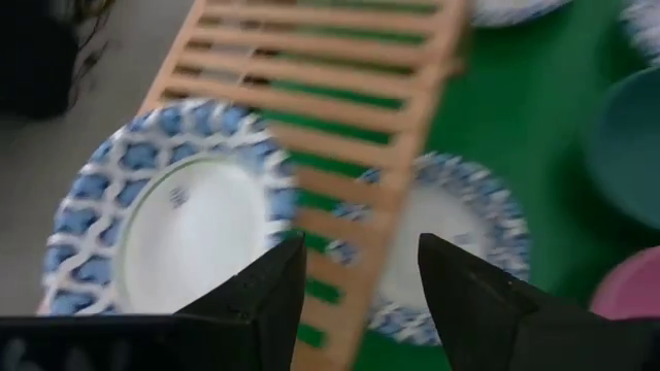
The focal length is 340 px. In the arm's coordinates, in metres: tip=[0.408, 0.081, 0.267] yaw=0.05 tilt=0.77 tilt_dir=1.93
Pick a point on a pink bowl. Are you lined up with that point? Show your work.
Pink bowl: pixel (626, 298)
Spot straight below the gripper: (398, 280)
Error right in the picture ≈ 0.162 m
Error up in the picture ≈ -0.007 m
Picture right, in the arm's axes = (cos(yaw), sin(yaw)) = (cos(0.05), sin(0.05)) = (0.999, 0.050)
Picture up, in the arm's axes = (-sin(yaw), cos(yaw)) = (-0.050, 0.999)
Move = error right × picture right + error up × picture up = 0.162 × (0.999, 0.050) + (-0.007) × (-0.050, 0.999) = (0.162, 0.001) m
Goal = tip + move = (0.408, 0.081) + (0.162, 0.001) = (0.570, 0.082) m
Length of the move = √(0.162² + 0.001²) = 0.162 m
Lined up (within 0.02 m)? 0.162 ≥ 0.02, so no
